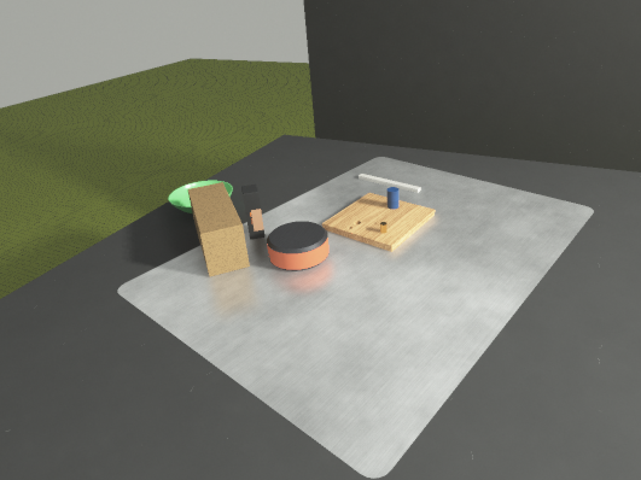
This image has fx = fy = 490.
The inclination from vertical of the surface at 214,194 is 90 deg.
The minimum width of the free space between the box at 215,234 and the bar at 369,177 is 25.8 centimetres.
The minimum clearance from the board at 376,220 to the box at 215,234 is 12.5 centimetres.
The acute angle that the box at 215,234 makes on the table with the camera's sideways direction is 70 deg.
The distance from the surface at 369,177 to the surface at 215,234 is 36.0 centimetres.
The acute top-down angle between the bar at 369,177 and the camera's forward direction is 48 deg.
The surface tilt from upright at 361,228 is 87 deg.
